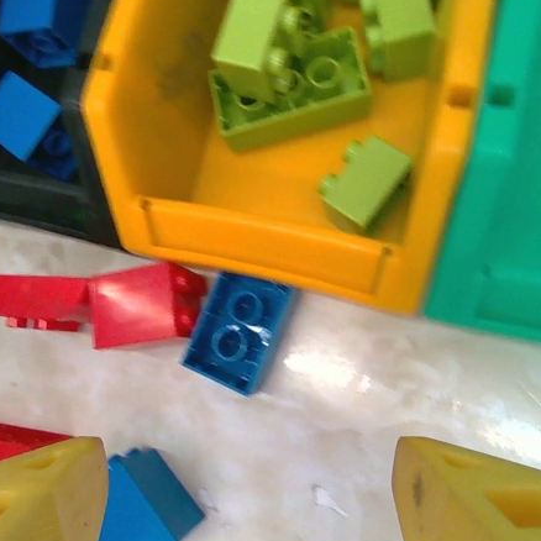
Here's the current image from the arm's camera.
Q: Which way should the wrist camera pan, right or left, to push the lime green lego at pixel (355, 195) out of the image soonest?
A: left
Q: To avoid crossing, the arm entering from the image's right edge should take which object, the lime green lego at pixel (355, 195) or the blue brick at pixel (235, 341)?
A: the lime green lego
